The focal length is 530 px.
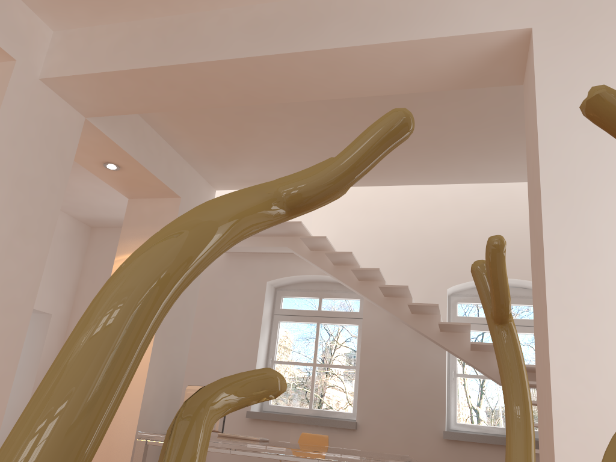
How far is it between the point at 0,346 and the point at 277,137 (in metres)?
2.78

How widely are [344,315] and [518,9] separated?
4.72 metres

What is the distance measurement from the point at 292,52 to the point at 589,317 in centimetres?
211

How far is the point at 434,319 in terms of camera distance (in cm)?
560

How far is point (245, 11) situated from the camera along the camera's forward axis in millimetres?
3364

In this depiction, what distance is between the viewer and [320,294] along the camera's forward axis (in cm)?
710

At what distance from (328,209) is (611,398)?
521 centimetres

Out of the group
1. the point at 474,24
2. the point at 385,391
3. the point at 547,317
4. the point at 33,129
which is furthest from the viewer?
the point at 385,391

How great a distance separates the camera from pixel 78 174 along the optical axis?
6215 millimetres

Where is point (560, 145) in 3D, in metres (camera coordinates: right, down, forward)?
(1.19, -0.40, 2.51)

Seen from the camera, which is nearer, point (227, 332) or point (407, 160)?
point (407, 160)

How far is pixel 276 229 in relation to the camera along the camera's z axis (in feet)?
20.3

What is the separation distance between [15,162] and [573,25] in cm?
340

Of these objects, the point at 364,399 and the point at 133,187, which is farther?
the point at 364,399

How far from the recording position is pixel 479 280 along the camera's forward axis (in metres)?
0.28

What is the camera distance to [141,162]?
15.8 ft

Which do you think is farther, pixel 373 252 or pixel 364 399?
pixel 373 252

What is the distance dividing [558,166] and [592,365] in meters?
0.90

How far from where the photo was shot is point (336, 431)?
612 cm

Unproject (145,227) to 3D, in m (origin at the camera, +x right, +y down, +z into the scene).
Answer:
(-1.67, -0.03, 5.48)

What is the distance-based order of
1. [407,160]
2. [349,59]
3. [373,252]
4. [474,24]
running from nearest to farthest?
1. [474,24]
2. [349,59]
3. [407,160]
4. [373,252]

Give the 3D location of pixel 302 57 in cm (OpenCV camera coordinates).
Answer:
(-3, -103, 318)

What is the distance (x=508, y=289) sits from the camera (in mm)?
255
